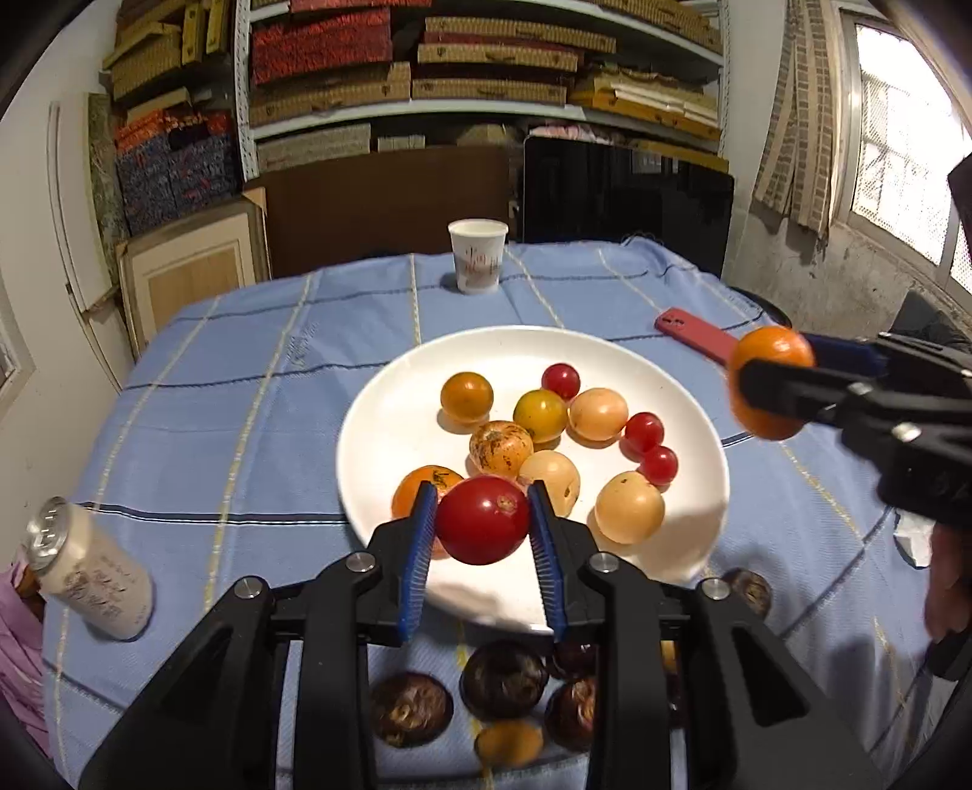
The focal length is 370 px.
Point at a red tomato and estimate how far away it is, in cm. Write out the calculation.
Position in the image: (483, 518)
Endpoints: (441, 544), (525, 494)
Size in pixels = √((525 - 441)² + (544 - 494)²) = 98 px
Physical size ≈ 3.0 cm
Distance from the camera = focal length × physical size / size in pixels = 370 × 3.0 / 98 = 11.3 cm
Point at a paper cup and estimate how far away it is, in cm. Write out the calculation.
Position in the image: (479, 256)
Endpoints: (452, 256), (503, 256)
Size in pixels = 503 - 452 = 51 px
Physical size ≈ 6.1 cm
Distance from the camera = focal length × physical size / size in pixels = 370 × 6.1 / 51 = 44.3 cm
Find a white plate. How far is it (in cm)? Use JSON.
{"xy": [389, 414], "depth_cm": 26.0}
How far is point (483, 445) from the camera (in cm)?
22.2
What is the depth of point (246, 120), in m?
0.764
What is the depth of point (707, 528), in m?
0.178
